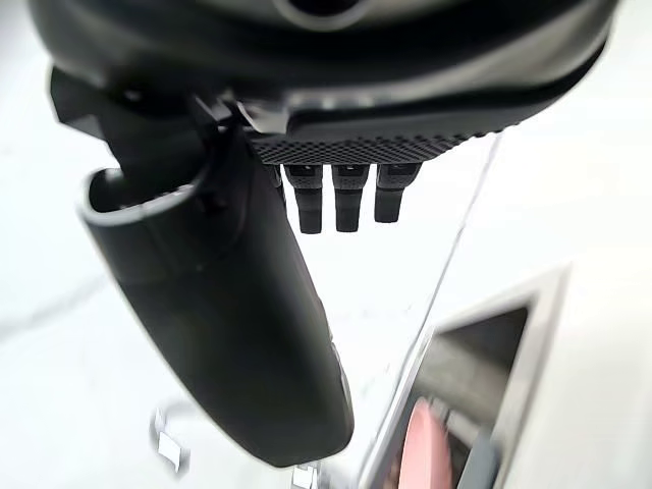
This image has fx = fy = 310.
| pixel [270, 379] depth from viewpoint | 6.5 centimeters |
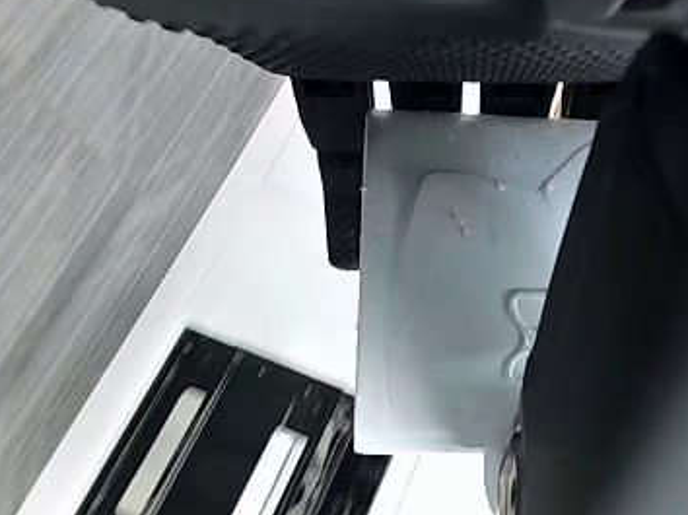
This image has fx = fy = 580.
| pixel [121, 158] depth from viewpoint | 132.4 centimeters |
